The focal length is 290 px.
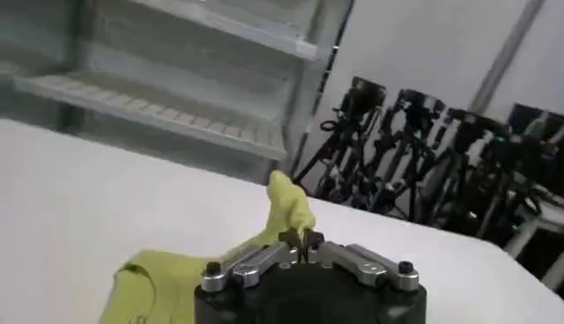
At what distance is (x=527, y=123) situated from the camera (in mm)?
1599

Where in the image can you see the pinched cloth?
(286, 204)

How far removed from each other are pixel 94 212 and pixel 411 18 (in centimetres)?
162.0

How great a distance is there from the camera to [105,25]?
118.7cm

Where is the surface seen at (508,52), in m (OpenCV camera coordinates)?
(1.225, -0.614, 1.563)

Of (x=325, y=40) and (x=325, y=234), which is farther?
(x=325, y=40)

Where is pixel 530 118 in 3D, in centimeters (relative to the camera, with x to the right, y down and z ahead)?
(136.9, -26.2, 159.7)

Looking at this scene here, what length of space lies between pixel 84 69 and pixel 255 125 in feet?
2.49

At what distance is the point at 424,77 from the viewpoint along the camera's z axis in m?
1.58

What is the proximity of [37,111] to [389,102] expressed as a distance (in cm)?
162.0

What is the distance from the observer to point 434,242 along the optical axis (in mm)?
617

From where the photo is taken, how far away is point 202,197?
492 mm

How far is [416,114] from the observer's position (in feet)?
3.99

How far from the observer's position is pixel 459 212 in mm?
1245

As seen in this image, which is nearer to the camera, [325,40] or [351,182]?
[325,40]

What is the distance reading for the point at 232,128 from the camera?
3.755 ft

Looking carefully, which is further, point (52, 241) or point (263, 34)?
point (263, 34)

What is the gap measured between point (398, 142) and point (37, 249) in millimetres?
1256
